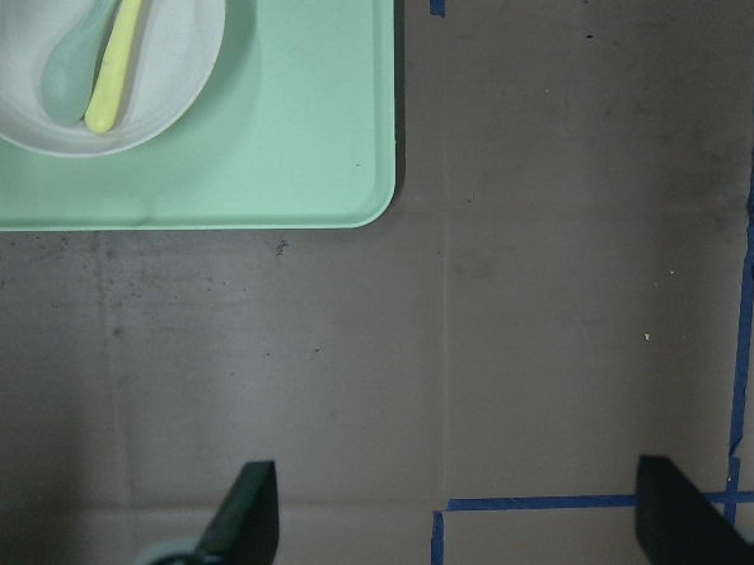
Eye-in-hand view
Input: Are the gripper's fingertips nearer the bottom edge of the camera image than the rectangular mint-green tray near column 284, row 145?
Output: yes
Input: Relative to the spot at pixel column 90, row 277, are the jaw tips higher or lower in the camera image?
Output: lower
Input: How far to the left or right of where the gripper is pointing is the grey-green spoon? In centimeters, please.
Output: left 24.9 centimetres
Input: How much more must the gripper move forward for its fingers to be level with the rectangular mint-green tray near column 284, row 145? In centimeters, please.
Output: 27.9 centimetres
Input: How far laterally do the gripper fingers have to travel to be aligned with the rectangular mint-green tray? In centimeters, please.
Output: left 10.3 centimetres
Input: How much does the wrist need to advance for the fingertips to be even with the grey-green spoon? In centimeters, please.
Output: 26.8 centimetres
